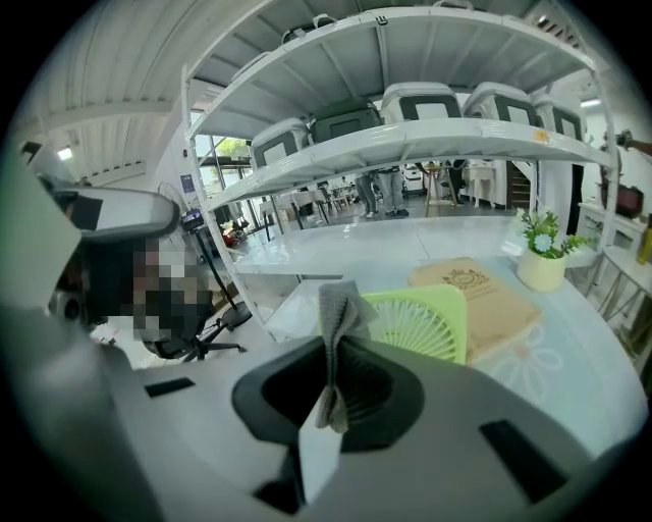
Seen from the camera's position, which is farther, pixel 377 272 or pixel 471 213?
pixel 471 213

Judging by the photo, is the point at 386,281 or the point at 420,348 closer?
the point at 420,348

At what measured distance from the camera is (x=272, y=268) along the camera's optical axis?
683mm

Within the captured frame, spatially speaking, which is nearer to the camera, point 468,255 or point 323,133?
point 468,255

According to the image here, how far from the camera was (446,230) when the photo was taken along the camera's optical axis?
2.033 ft

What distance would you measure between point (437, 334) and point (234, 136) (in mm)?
1292

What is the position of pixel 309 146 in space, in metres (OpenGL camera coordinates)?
(-0.101, 0.495, -0.578)

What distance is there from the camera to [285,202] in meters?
2.11

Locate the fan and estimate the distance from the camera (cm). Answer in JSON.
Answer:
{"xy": [425, 322], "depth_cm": 11.1}

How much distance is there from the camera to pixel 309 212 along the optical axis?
448.5 cm

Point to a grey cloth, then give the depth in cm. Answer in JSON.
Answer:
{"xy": [337, 303], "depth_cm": 10.1}

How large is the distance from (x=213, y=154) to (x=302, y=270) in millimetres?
5229

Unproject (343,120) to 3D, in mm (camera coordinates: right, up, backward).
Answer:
(46, 549, -483)

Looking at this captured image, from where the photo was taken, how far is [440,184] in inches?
119.18

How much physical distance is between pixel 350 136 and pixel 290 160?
19.8cm

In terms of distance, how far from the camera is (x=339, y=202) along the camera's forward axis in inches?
174.80

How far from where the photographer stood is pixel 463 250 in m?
0.43

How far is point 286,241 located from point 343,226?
0.41 meters

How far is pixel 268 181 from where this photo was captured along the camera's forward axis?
50.6 centimetres
